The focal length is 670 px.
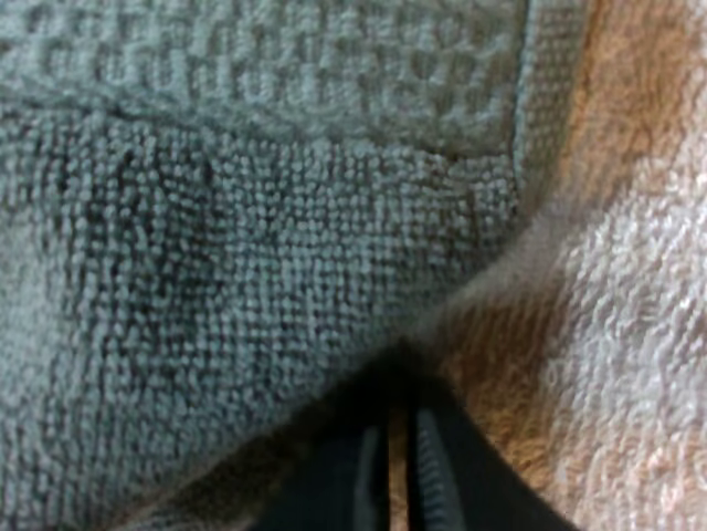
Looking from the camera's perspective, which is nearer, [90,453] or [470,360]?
[90,453]

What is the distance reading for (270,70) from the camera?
0.339 ft

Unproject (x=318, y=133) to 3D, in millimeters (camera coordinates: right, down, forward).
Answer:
(-7, -22, 104)

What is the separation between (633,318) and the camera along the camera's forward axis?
0.368 feet

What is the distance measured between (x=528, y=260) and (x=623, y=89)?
0.103ft

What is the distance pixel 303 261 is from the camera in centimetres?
10.0

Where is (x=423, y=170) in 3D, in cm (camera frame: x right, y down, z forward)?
(1.0, -1.7, 10.6)

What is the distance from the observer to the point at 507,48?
10.0cm

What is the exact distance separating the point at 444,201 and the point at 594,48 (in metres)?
0.036

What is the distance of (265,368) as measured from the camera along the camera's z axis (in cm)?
9.9

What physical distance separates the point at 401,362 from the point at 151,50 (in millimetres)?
64

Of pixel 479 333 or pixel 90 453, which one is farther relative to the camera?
pixel 479 333

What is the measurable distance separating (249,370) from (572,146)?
0.210 ft

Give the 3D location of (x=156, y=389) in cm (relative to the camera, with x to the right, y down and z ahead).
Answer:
(-2.9, 1.6, 9.4)

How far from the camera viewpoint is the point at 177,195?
98mm

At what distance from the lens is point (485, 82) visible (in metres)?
0.102

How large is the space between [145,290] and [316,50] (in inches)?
1.73

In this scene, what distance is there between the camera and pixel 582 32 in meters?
0.107

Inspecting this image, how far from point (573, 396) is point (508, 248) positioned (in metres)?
0.028

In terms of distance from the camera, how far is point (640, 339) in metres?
0.112
